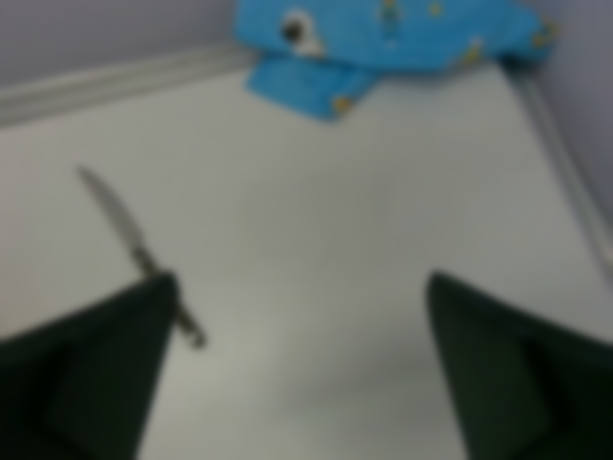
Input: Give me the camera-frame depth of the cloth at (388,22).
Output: Approximately 42.7 cm.
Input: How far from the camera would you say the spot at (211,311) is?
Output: Approximately 38.8 cm.
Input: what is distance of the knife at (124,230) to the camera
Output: Approximately 40.9 cm.
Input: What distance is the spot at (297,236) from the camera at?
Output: Approximately 40.8 cm.
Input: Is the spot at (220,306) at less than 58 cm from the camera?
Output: Yes.
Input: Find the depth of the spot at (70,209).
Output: Approximately 41.6 cm.
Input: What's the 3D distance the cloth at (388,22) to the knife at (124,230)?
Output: Approximately 34.3 cm.
